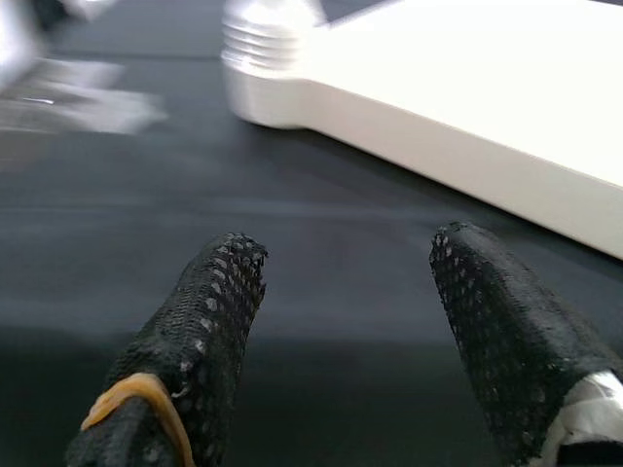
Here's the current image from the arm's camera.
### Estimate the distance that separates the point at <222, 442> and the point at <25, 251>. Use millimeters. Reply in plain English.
The real-world distance between the point at <222, 442> and the point at <25, 251> is approximately 175 mm.

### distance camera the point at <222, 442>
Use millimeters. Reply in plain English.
The distance between the lens and the point at <222, 442> is 68 mm.

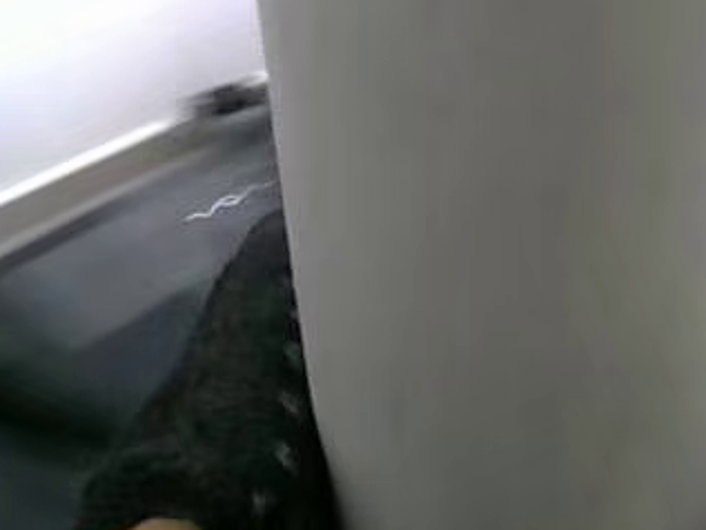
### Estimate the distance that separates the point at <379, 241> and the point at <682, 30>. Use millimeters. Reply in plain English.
The real-world distance between the point at <379, 241> and the point at <682, 30> is approximately 21 mm.

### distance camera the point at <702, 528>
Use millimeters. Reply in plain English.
The distance between the lens and the point at <702, 528> is 61 mm.

